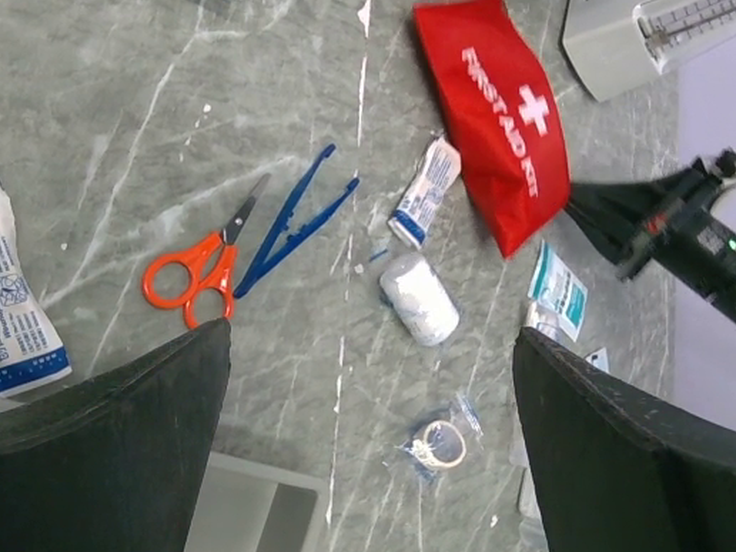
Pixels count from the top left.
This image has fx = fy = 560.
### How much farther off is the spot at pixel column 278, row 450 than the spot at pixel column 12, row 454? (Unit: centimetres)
Approx. 23.8 cm.

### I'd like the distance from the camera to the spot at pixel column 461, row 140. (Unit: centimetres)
Approx. 39.5 cm.

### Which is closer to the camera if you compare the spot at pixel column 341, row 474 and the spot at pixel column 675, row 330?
The spot at pixel column 341, row 474.

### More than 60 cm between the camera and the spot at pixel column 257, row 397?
No.

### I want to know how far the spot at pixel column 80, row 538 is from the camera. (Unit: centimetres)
Approx. 8.1 cm.

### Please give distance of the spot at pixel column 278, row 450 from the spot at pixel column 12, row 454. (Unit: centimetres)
Approx. 24.9 cm.

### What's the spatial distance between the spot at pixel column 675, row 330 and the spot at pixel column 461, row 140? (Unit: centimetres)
Approx. 52.7 cm.

